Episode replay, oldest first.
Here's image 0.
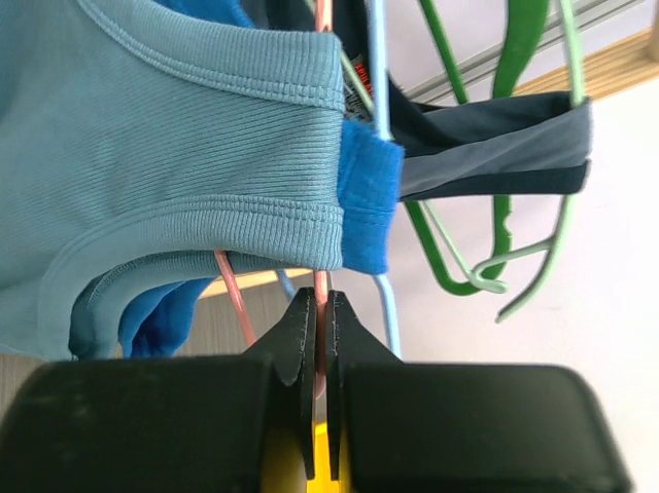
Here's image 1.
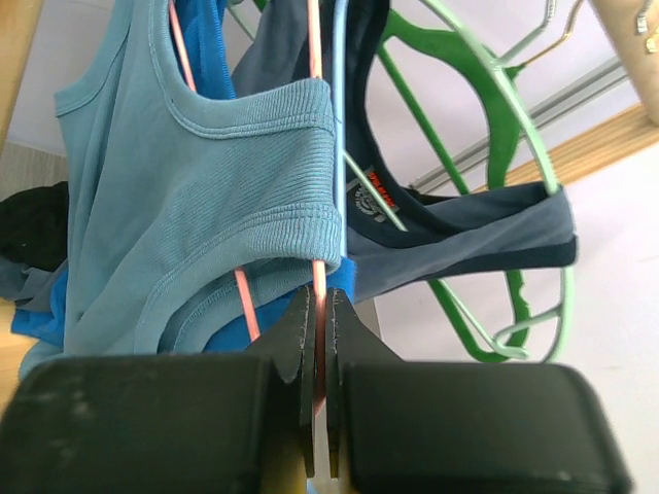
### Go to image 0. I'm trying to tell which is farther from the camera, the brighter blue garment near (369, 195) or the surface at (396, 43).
the surface at (396, 43)

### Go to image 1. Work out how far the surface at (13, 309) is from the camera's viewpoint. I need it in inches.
16.8 in from the camera.

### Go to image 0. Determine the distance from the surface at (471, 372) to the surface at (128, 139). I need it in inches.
That's roughly 5.4 in.

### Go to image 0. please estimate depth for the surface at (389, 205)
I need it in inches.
Maybe 4.6 in.

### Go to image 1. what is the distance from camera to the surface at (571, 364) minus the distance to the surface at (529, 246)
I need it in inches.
by 12.6 in

